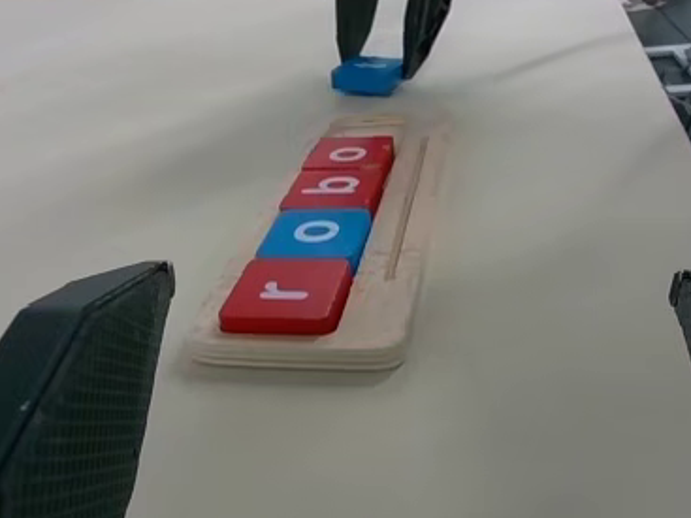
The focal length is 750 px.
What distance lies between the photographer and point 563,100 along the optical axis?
1.151 ft

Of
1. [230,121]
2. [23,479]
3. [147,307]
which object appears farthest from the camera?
[230,121]

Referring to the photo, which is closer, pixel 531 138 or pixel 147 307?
pixel 147 307

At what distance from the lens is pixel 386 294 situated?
0.22m

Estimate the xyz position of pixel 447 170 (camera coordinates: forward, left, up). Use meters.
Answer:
(0.299, -0.041, 0.036)

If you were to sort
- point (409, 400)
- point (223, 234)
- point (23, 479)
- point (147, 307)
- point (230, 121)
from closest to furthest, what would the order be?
point (23, 479) < point (147, 307) < point (409, 400) < point (223, 234) < point (230, 121)

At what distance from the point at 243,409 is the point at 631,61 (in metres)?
0.30

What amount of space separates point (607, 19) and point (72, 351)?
1.512 feet

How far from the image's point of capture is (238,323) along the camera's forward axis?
0.21 meters

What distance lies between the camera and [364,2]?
1.274 ft

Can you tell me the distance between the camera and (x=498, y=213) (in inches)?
10.43

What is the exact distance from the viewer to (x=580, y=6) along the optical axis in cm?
49.2

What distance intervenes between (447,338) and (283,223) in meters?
0.07

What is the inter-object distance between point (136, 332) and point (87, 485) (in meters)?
0.02

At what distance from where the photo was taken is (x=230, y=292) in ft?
0.72

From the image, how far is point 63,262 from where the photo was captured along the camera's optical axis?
0.28 m

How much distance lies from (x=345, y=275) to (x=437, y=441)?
64mm

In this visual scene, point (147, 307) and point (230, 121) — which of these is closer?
point (147, 307)

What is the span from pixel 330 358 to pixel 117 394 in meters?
0.12

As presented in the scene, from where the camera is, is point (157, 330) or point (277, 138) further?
point (277, 138)

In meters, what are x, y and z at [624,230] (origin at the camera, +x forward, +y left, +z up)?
(0.245, -0.093, 0.009)

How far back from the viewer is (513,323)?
210 mm

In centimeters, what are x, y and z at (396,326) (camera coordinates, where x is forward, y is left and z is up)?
(20.5, -1.4, -1.9)
